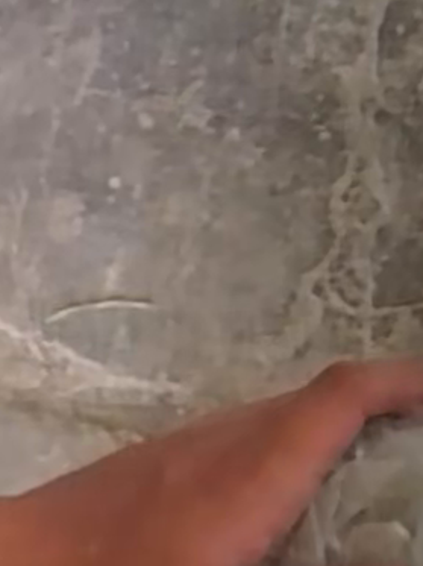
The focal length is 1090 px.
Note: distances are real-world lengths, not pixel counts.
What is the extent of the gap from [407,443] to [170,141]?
1.217 meters

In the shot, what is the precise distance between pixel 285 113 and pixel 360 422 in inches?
48.42

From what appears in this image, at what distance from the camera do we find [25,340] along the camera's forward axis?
4.721 ft

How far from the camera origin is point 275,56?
5.138ft

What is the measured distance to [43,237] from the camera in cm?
149.6

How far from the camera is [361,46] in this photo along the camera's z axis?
5.077 ft

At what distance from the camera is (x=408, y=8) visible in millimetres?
1552

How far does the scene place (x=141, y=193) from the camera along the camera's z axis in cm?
150.1

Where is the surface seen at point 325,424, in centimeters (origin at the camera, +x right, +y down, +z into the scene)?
(3.4, 4.1, 32.6)

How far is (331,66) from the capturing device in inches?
60.82

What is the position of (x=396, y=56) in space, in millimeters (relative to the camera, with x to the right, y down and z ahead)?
(264, -322, 1531)

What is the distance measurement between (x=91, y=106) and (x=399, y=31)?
458mm

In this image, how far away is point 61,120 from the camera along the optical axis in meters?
1.563

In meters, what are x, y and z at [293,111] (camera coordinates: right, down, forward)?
(0.116, -0.243, 1.525)

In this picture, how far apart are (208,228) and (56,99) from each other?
0.317 metres

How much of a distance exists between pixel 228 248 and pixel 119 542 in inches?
45.60

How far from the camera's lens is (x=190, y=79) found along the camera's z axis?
61.48 inches

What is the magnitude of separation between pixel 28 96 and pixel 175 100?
22.4 cm
